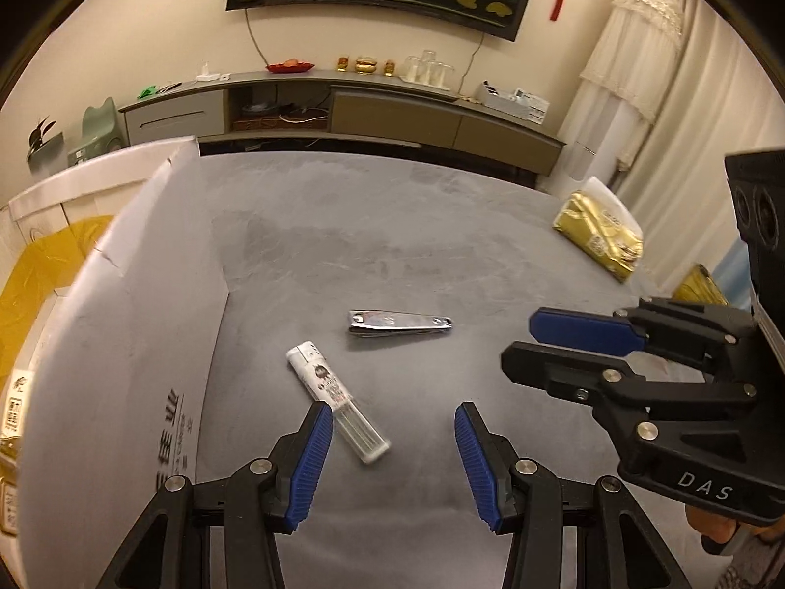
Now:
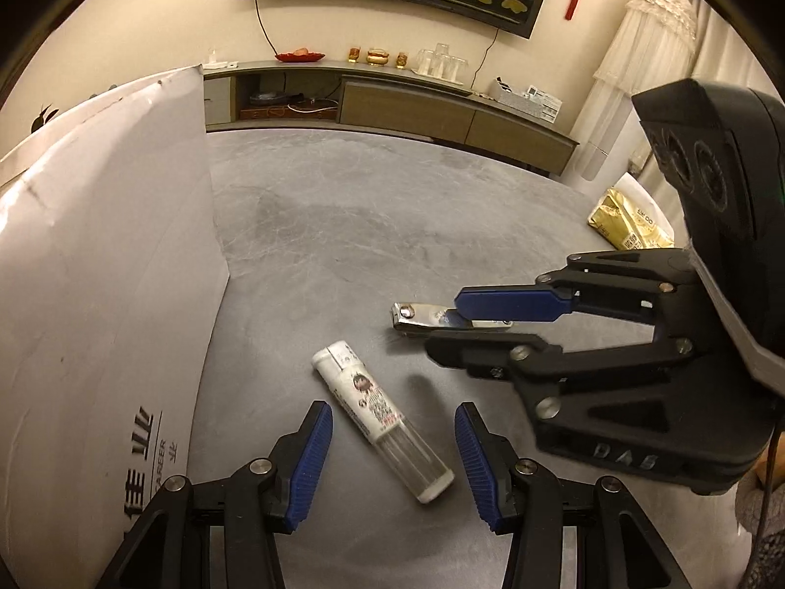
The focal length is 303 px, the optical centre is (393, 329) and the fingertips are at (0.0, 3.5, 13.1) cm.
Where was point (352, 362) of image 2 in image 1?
[315, 356]
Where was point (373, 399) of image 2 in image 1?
[329, 383]
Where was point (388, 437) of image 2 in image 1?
[339, 414]
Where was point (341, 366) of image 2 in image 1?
[306, 359]
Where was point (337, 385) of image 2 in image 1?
[303, 373]
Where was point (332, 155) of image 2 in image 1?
[311, 178]
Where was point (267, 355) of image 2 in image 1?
[253, 352]
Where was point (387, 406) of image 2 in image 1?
[340, 389]
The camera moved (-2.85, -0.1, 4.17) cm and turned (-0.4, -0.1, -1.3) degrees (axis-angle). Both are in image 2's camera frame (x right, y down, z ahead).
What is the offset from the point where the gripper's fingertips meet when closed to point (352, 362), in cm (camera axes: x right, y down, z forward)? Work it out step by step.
In image 1: (315, 356)
Lens distortion: too large to triangulate
Depth by eye ≈ 13.4 cm
Right of the camera = (x - centre x) · depth / focal length = (352 - 393) · 13.4 / 303 = -1.8 cm
Down from the camera = (y - centre y) · depth / focal length = (362 - 329) · 13.4 / 303 = 1.5 cm
From the fingertips = (right, down, depth) - fingertips = (-1.8, 1.5, 13.4) - (0.0, 3.5, 13.1) = (-1.8, -2.0, 0.3) cm
Between the fingers? no
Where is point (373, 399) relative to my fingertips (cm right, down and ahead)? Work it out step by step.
In image 1: (329, 383)
Lens distortion: small
Without the rotation = (329, 383) rotated by (0.4, 0.1, 1.3) degrees = (328, 379)
Disparity in x = 328 - 373 = -45 px
Pixels from centre = 328 - 393 = -65 px
Depth = (focal length · move right - pixels from centre · move ahead) / disparity = (303 · (-2.85) - (-65) · 4.17) / (-45) = (-863.55 - (-271.05)) / (-45) = -592.5 / (-45) = 13.2 cm
Right of the camera = (x - centre x) · depth / focal length = (373 - 393) · 13.2 / 303 = -0.9 cm
Down from the camera = (y - centre y) · depth / focal length = (399 - 329) · 13.2 / 303 = 3.0 cm
From the fingertips = (right, down, depth) - fingertips = (-0.9, 3.0, 13.2) - (0.0, 3.5, 13.1) = (-0.9, -0.5, 0.1) cm
Between the fingers? yes
